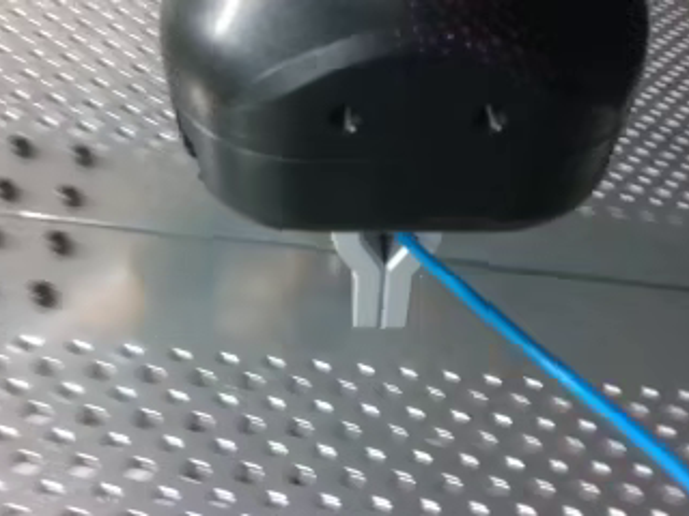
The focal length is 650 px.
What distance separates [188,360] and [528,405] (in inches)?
6.00

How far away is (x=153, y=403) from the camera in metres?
0.26

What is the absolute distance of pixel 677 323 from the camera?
0.35 metres

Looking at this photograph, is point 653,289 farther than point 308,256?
Yes

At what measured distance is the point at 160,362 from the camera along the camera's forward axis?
0.27m

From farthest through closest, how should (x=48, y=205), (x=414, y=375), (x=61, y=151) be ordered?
(x=61, y=151) → (x=48, y=205) → (x=414, y=375)

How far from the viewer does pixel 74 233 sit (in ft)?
1.00

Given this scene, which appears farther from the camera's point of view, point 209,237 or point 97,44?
point 97,44

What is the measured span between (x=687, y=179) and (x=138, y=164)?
0.35 m

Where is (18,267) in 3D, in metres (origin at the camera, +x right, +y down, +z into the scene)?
(-0.144, 0.004, 0.287)

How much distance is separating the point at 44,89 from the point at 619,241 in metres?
0.34

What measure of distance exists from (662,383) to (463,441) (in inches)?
4.48

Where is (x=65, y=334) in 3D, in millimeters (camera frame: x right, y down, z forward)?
(-116, 32, 271)

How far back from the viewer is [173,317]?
28.7cm

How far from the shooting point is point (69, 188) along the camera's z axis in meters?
0.32

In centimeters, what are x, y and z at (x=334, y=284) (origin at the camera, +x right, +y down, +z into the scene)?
(-0.5, 1.3, 31.9)

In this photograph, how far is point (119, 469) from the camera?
239mm

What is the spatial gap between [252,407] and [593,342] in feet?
0.57

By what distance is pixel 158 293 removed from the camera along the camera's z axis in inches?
11.57

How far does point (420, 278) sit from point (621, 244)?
0.13m

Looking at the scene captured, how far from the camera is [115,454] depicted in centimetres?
24.2

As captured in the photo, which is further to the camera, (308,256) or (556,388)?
(308,256)

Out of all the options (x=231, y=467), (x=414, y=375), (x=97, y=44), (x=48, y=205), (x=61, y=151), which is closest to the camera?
(x=231, y=467)
